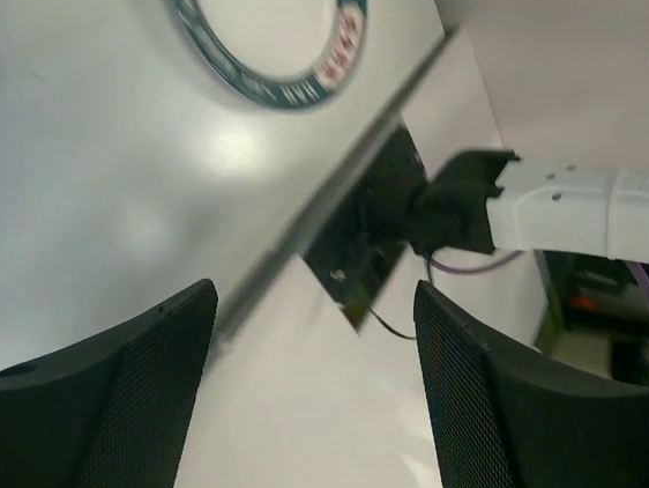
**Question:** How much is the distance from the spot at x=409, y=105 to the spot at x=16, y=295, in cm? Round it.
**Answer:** 41 centimetres

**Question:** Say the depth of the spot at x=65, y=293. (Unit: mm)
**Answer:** 273 millimetres

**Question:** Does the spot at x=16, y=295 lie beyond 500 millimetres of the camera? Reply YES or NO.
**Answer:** NO

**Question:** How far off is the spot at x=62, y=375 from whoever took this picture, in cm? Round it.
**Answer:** 7 centimetres

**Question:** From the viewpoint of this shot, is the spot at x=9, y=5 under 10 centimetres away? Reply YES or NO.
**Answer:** NO

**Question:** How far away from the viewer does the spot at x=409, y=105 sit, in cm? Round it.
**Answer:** 50 centimetres

